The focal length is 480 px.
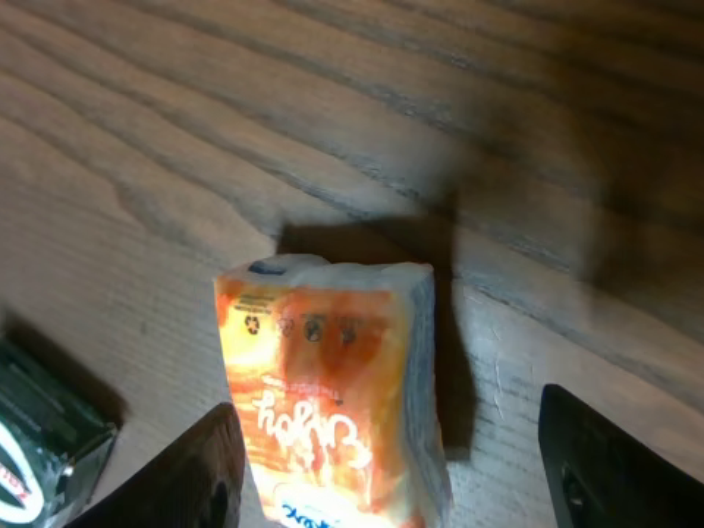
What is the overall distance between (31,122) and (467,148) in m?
0.140

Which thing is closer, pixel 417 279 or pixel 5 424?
pixel 417 279

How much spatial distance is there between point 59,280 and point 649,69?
7.54 inches

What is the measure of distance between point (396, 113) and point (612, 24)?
49mm

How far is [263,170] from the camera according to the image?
0.132 metres

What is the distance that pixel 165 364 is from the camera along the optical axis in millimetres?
170

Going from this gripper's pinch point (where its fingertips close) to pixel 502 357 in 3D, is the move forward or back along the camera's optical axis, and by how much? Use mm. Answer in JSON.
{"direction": "forward", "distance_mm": 28}

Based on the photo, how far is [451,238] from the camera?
0.119 m

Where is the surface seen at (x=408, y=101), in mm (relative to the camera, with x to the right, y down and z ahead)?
(14, -39, 112)

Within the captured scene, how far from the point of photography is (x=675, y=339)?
106 millimetres

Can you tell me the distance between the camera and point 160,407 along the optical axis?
178 mm

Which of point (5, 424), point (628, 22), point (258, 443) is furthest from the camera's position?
point (5, 424)

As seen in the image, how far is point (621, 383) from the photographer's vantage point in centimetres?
11.4

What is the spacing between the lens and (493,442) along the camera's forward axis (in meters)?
0.132

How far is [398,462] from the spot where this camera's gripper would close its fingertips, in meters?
0.014

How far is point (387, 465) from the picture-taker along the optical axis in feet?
0.338

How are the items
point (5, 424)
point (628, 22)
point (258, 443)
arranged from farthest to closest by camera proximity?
1. point (5, 424)
2. point (258, 443)
3. point (628, 22)

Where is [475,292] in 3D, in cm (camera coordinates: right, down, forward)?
(3.2, 0.7, 12.1)

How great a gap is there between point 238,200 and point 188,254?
0.089ft

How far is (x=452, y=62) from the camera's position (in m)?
0.106

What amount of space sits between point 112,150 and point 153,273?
0.040 meters

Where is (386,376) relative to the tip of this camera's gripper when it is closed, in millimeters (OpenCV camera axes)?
(2, -11, 3)

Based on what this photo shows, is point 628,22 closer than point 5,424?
Yes

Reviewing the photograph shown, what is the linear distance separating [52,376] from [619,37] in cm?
21.6

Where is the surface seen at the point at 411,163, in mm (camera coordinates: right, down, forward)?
(15, -25, 116)

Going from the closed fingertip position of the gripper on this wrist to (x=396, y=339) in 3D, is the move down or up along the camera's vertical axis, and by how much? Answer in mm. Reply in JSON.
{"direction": "up", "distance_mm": 19}

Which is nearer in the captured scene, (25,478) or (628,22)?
(628,22)
